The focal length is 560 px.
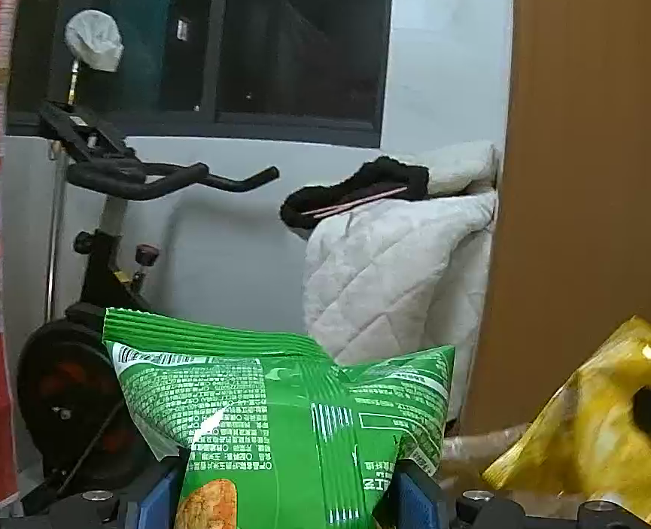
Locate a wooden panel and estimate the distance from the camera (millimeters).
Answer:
[606,129], 644 millimeters

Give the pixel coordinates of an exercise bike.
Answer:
(95,308)

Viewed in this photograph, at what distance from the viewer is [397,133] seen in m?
1.319

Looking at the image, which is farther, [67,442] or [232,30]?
[232,30]

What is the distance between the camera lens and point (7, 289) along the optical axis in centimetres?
139.0

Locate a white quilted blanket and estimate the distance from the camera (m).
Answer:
(396,280), 0.876 m

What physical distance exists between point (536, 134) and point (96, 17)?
1413 millimetres

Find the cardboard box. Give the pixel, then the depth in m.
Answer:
(479,442), 0.427 m

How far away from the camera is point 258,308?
1.457m

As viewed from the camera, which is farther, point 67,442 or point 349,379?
point 67,442

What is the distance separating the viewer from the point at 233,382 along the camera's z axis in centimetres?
14.7

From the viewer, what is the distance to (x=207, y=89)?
61.57 inches

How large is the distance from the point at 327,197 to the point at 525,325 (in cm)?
52.4

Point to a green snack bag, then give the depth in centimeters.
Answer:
(290,430), 13.6 centimeters

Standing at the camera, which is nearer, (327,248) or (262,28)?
(327,248)

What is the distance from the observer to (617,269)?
66.2cm

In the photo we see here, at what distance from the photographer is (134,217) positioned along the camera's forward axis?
1525 mm

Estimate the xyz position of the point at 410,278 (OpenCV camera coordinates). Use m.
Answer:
(0.131, 0.021, 0.870)

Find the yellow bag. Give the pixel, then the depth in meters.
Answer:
[599, 430], 0.206 meters

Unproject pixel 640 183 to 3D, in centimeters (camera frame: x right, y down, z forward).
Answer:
(40.3, -11.3, 64.0)

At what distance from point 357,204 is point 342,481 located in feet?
3.059

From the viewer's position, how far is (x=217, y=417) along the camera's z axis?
137 mm

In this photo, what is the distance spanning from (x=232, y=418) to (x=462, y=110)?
1.247 meters
